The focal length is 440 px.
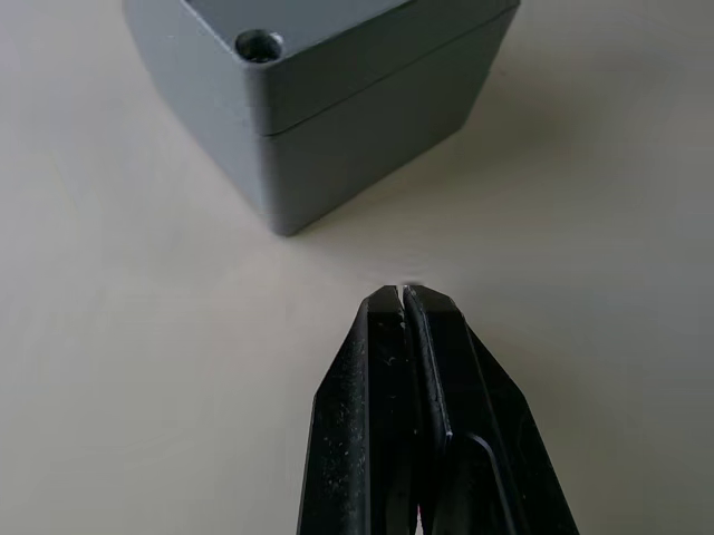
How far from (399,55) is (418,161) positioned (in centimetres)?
4.7

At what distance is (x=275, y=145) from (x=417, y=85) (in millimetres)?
41

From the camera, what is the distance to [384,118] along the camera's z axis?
4.22 inches

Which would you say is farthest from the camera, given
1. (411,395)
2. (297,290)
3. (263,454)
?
(297,290)

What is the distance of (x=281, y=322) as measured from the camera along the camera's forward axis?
107mm

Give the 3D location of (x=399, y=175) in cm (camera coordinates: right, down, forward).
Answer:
(1.2, -2.9, 13.4)

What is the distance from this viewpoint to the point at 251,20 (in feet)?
0.252

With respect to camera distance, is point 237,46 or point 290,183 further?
point 290,183

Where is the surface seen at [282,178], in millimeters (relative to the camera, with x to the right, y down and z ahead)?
(-17, -20, 99)

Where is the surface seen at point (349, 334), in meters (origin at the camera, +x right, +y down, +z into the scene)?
(-0.002, 0.011, 0.076)

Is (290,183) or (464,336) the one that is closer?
(464,336)

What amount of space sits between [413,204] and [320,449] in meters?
0.086

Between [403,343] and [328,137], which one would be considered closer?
[403,343]

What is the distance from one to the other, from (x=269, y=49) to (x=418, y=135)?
2.41 inches

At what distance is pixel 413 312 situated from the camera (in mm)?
79

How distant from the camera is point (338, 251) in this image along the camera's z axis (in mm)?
120

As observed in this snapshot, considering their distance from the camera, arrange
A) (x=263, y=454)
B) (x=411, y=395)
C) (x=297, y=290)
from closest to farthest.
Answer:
(x=411, y=395) → (x=263, y=454) → (x=297, y=290)

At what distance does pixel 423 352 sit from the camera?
0.226ft

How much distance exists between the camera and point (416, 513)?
6.2 cm

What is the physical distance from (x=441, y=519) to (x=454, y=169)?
0.330 ft

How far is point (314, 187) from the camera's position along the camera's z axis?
110 mm

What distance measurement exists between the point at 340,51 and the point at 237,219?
0.058 meters

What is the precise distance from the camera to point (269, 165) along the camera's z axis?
0.307 feet
